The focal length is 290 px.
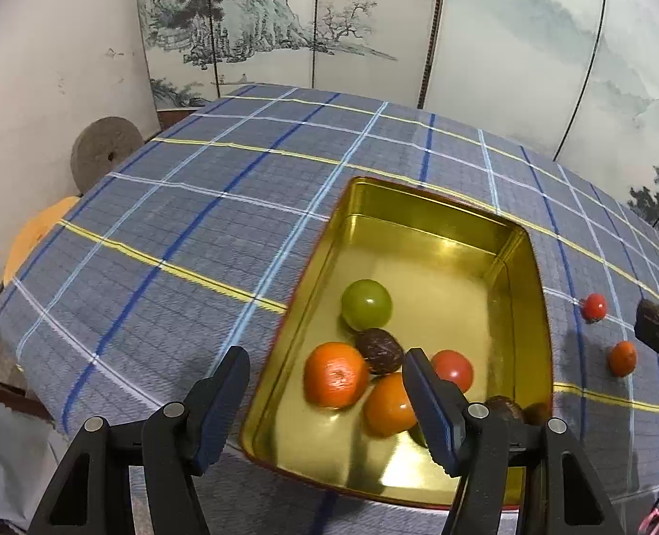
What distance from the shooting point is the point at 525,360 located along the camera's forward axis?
0.180m

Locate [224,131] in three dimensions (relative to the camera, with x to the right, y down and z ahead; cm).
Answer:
(-16.7, -22.0, 41.3)

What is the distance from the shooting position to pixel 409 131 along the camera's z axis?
447 mm

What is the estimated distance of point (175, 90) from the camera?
119.3 centimetres

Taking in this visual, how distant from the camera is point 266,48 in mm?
947

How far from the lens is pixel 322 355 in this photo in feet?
0.535

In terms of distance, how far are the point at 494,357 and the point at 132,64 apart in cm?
188.4

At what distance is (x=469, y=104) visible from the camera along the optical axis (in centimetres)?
73.1

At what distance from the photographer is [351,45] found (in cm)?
81.0

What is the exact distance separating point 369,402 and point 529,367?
4.95 inches

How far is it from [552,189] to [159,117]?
187.3 cm

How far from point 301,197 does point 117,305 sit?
21.5cm

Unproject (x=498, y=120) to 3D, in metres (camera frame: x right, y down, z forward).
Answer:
(0.535, -0.467, 0.727)

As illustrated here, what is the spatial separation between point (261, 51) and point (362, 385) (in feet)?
4.280

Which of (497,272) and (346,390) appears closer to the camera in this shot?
(346,390)

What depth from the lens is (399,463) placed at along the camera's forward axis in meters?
0.150

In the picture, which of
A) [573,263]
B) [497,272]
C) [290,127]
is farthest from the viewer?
[290,127]

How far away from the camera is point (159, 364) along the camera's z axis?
180 millimetres

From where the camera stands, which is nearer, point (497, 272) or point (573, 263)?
point (497, 272)

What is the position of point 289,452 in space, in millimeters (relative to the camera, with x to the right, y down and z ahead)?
(-24, 112, 151)

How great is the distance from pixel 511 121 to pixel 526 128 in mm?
55

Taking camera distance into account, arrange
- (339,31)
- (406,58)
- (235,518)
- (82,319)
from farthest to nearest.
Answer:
(339,31) > (406,58) > (82,319) > (235,518)

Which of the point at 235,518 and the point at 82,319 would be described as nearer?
the point at 235,518
